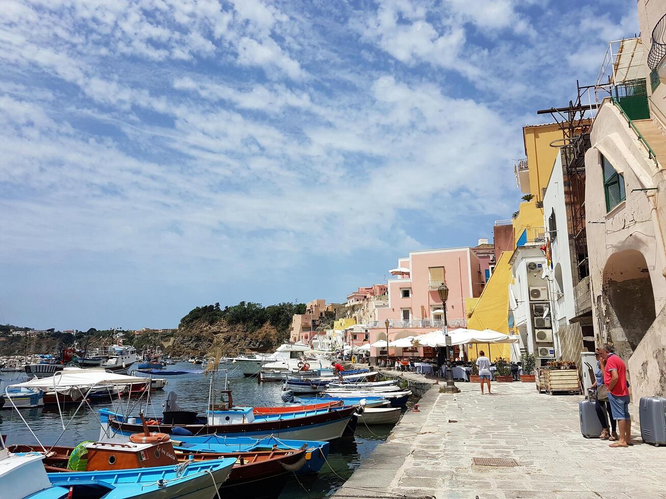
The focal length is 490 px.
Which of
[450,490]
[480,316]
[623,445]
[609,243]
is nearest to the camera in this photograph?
[450,490]

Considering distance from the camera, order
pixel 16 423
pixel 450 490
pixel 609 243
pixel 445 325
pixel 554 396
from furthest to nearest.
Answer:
pixel 16 423 > pixel 445 325 > pixel 554 396 > pixel 609 243 > pixel 450 490

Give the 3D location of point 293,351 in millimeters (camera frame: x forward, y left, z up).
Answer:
(58719, 4735, -12110)

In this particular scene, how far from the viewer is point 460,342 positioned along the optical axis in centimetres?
2120

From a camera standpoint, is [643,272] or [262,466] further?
[643,272]

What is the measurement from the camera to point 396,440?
9188 millimetres

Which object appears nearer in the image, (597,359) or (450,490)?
(450,490)

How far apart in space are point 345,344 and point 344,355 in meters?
9.26

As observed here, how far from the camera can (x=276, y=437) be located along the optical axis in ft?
43.0

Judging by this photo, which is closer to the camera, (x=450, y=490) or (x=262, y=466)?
(x=450, y=490)

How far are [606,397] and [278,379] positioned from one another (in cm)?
4169

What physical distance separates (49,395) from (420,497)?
31566 mm

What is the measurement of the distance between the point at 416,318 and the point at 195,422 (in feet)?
118

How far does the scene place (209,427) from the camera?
1258 cm

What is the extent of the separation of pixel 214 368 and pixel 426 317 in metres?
35.9

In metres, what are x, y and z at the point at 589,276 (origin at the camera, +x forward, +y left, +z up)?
(13.52, -7.03, -0.75)

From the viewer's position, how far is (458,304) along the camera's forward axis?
48.0 metres

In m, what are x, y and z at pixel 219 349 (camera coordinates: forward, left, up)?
(13.90, 3.20, -2.81)

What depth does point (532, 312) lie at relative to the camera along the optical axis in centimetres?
2381

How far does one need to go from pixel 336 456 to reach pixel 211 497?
22.0ft

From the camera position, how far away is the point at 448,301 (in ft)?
157

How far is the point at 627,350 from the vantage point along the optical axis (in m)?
11.2

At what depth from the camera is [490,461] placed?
7117 mm
